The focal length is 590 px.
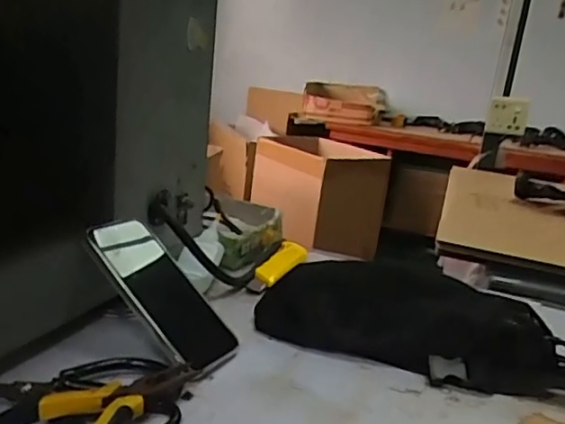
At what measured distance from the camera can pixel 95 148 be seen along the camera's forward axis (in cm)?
55.6

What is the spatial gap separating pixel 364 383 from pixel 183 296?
18.1cm

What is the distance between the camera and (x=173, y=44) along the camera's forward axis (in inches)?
25.68

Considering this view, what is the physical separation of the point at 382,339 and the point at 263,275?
20.5 cm

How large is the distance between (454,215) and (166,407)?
34.16 inches

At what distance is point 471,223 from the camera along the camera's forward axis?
1174mm

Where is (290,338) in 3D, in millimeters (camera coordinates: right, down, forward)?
(7, 125, 577)

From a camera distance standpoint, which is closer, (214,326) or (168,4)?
(214,326)

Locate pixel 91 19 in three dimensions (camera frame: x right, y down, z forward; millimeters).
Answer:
(-160, -161, 491)

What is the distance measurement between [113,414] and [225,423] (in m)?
0.085

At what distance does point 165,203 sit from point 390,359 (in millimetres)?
289

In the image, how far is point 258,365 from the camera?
52.6 cm

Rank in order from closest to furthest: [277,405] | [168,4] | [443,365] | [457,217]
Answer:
[277,405], [443,365], [168,4], [457,217]

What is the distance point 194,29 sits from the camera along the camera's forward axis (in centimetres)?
65.6

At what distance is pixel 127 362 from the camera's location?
18.97 inches

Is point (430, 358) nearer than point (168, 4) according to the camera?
Yes

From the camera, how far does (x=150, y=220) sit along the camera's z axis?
63.1 cm

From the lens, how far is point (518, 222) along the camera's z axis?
117.9 centimetres

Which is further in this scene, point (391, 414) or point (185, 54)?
point (185, 54)

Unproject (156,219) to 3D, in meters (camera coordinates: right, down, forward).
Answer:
(-0.137, 0.008, 0.632)

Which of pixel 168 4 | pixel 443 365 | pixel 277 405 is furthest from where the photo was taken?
pixel 168 4

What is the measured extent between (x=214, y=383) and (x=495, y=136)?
1314mm

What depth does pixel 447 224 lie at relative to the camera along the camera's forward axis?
1.178 meters
